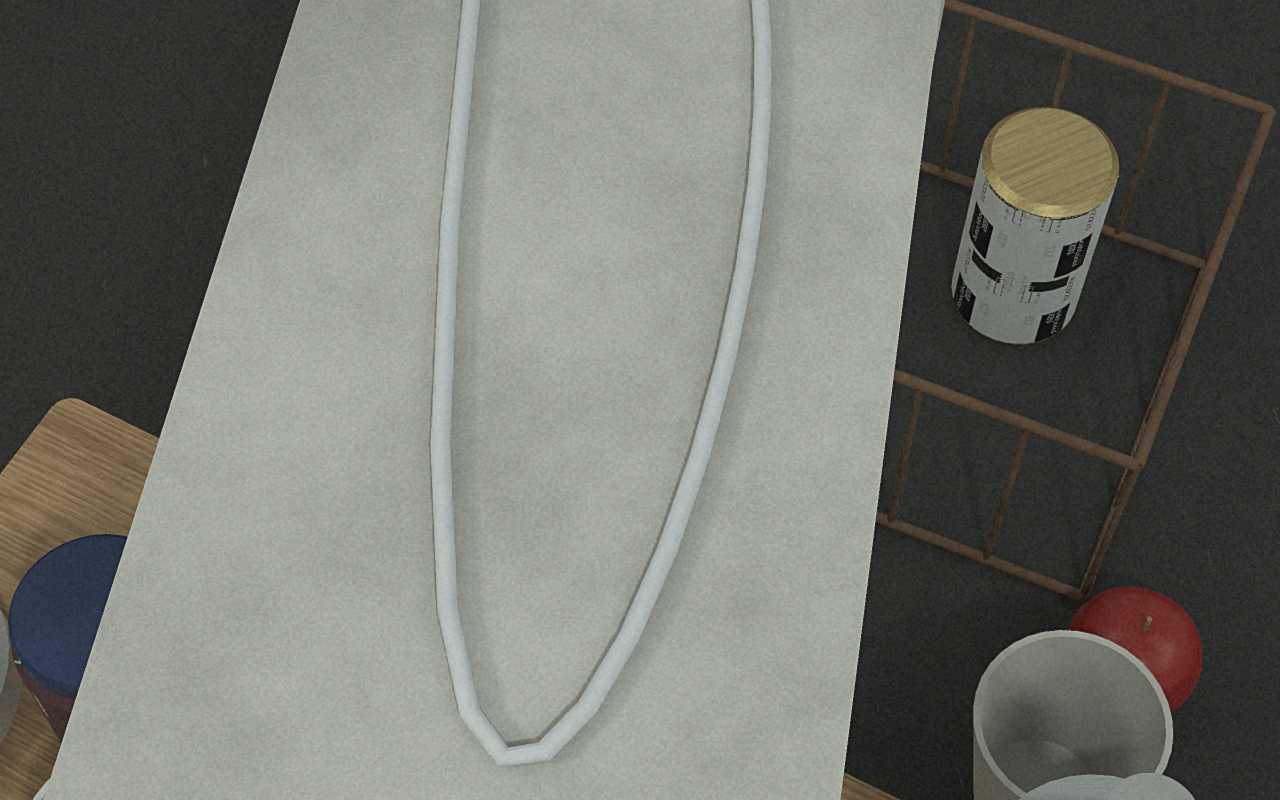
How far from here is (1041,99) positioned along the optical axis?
1212 mm

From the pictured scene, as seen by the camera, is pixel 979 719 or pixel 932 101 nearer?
pixel 979 719

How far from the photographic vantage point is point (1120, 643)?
98.3 cm

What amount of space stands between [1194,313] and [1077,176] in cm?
9.9

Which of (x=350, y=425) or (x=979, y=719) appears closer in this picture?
(x=350, y=425)

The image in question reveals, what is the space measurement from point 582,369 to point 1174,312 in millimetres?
729

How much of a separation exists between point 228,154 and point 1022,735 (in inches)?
20.88

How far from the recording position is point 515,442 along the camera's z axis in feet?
1.53

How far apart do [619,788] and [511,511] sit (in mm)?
66

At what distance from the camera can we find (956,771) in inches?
39.82

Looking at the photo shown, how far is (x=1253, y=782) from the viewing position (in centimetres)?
100.9

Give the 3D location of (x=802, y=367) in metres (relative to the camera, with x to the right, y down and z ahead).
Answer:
(0.036, -0.007, 0.476)

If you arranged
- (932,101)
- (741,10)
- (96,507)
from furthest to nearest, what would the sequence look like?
(932,101) > (96,507) > (741,10)

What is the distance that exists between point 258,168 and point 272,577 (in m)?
0.11

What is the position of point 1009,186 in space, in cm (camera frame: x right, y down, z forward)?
(17.6, -10.2, 103.2)

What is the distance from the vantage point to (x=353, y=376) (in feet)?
1.56

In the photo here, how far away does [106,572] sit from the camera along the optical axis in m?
0.94

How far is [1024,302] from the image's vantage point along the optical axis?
109.2cm

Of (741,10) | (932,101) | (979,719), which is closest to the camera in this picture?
(741,10)

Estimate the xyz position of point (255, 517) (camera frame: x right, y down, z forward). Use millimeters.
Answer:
(-81, 25, 457)

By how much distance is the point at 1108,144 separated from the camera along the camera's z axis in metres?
1.04

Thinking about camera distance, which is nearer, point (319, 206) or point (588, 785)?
point (588, 785)

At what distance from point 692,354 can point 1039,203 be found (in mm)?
583
